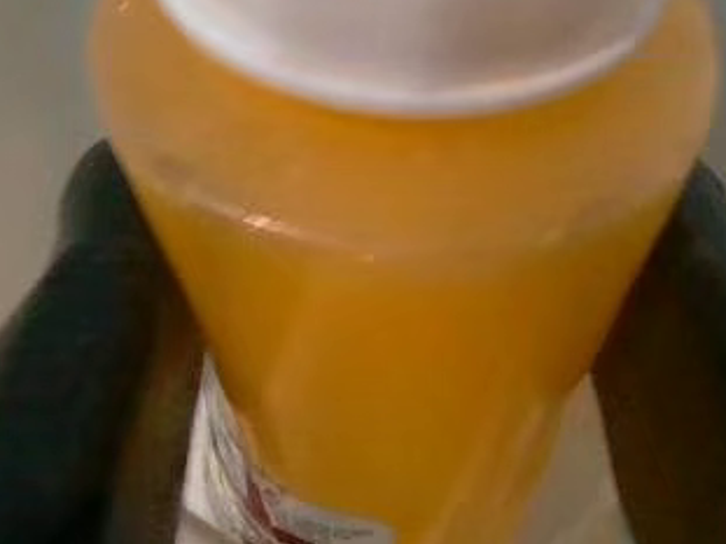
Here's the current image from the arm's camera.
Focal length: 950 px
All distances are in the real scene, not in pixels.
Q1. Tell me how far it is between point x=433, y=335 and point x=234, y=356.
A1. 0.7 inches

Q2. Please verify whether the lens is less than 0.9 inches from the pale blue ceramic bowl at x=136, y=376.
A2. not in frame

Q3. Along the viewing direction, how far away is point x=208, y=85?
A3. 2.5 inches

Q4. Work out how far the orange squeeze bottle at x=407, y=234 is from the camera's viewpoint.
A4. 2.3 inches

